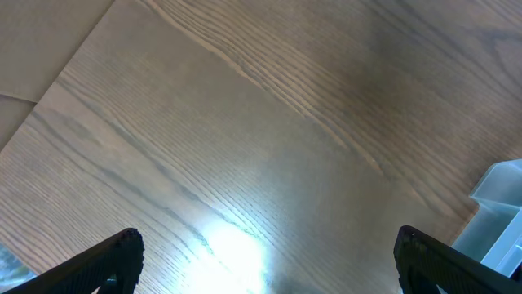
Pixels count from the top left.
Along the approach vector, what's the offset from the TCP to the container at [502, 214] (inches)? Number only.
7.3
Give the lateral move that would center the gripper on the container at [502, 214]. I need it in inches.
11.6 to the right
